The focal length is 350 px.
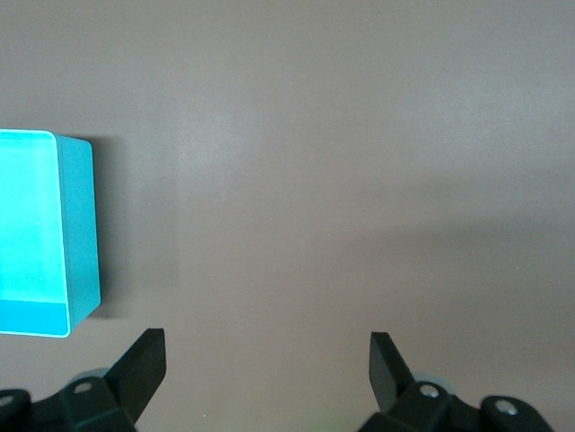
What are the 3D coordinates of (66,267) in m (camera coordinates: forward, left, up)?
(0.545, 0.352, -0.075)

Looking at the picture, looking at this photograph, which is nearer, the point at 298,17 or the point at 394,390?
the point at 394,390

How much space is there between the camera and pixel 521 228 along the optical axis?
0.575 meters

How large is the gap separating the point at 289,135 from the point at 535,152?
39.7 centimetres

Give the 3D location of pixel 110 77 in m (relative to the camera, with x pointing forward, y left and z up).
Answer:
(0.579, 0.301, 0.238)

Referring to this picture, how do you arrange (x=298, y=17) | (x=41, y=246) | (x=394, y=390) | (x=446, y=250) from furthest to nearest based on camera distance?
(x=41, y=246) → (x=446, y=250) → (x=298, y=17) → (x=394, y=390)

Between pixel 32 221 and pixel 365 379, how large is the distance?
2.203 feet

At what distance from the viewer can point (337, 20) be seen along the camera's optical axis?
0.542 metres

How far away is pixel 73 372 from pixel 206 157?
1.637 feet

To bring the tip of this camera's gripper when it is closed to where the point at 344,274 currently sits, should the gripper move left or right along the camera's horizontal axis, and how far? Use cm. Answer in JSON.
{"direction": "right", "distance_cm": 10.5}

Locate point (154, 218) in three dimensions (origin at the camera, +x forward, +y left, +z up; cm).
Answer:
(61.3, 24.1, 0.3)

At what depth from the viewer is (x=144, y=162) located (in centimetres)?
59.8

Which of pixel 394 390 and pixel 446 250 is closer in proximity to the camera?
pixel 394 390

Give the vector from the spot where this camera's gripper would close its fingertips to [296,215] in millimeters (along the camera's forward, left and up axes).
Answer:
(431, -20, 70)

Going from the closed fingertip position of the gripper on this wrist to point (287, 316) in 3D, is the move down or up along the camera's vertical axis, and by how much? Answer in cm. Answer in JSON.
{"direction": "down", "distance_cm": 11.1}

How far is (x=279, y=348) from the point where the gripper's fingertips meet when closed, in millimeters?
503

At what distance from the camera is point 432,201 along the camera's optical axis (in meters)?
0.577

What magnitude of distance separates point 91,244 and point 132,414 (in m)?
0.567

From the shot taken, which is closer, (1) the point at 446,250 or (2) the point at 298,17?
(2) the point at 298,17

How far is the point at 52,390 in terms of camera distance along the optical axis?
26.89 inches

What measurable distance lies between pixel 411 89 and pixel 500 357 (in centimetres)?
49.1

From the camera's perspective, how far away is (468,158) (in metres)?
0.563

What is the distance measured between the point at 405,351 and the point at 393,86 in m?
0.455

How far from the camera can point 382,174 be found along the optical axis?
0.575m

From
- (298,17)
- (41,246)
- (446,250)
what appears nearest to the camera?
(298,17)

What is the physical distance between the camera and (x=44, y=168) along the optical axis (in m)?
0.612

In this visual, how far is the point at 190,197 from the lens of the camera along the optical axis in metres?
0.603
